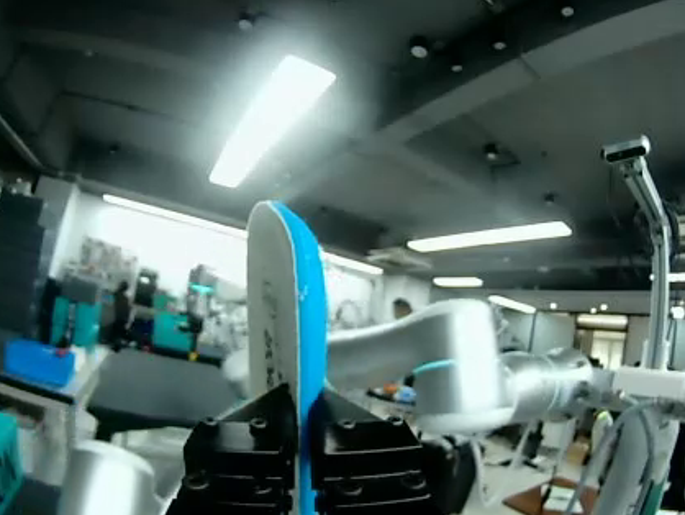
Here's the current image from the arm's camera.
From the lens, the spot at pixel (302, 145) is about 337.1 centimetres away.
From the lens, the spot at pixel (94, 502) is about 20.5 centimetres away.
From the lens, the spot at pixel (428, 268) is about 541.3 centimetres away.
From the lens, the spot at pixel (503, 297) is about 525.6 centimetres away.
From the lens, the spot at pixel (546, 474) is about 233.3 centimetres away.
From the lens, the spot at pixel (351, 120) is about 290.0 centimetres away.
